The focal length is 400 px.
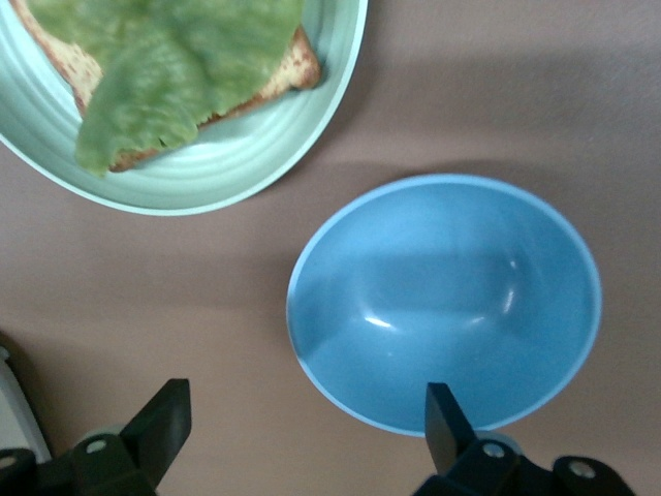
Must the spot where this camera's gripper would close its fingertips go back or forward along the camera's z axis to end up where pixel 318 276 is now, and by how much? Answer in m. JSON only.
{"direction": "forward", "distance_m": 0.031}

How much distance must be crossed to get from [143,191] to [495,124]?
0.592 ft

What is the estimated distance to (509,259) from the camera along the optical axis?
20.6 centimetres

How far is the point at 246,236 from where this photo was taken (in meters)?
0.231

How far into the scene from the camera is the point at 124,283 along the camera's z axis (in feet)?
0.830

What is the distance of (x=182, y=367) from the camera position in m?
0.275

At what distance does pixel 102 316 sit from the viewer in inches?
10.43

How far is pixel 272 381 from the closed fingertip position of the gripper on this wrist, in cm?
11.5

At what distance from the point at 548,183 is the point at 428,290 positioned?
0.083 meters

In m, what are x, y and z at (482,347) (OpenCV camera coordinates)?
(0.081, 0.052, 0.218)

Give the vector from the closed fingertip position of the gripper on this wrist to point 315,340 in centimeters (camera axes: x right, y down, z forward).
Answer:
(0.1, -1.8, 3.8)

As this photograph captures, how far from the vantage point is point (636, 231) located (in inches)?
8.15

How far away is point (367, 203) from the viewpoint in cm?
15.9

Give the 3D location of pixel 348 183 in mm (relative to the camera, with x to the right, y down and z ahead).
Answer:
(8, -37, 213)

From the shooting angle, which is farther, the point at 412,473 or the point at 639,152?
the point at 412,473

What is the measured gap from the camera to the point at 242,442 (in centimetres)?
29.9

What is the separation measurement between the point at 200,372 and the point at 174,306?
5.3 cm

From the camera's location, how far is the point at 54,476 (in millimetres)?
100

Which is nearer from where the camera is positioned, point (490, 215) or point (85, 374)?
point (490, 215)

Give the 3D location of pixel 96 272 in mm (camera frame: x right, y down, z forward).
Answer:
(-150, 13, 252)

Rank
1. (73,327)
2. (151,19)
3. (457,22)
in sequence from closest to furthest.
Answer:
(151,19) → (457,22) → (73,327)

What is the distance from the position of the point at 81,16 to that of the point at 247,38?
0.070 metres

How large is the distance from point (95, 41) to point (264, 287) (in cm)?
14.7

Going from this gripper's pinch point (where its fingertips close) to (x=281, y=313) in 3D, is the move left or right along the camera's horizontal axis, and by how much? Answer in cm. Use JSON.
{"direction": "left", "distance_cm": 2.2}

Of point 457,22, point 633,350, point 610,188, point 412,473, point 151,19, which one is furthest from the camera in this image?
point 412,473

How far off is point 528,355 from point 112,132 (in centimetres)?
22.2

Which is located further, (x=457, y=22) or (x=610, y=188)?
(x=610, y=188)
